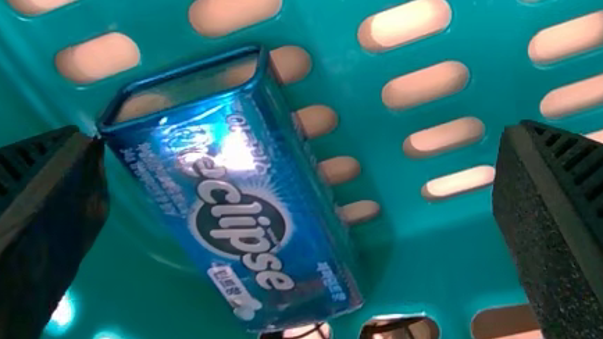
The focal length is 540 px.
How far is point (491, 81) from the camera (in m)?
0.138
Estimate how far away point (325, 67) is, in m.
0.135
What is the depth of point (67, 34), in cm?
12.8
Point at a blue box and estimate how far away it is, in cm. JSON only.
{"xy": [206, 134], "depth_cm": 11.7}
